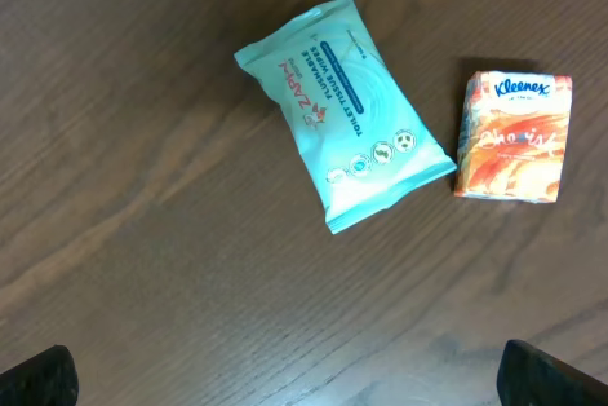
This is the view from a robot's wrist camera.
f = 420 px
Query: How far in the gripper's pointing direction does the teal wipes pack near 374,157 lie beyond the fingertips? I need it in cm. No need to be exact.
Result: That'd be 18 cm.
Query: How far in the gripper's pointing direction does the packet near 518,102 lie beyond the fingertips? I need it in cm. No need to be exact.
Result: That'd be 18 cm.
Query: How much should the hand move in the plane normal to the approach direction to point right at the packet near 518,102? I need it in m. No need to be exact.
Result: You'd move 0.14 m to the right and 0.04 m up.
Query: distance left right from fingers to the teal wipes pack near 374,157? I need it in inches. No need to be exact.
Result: 2 in to the right, approximately.
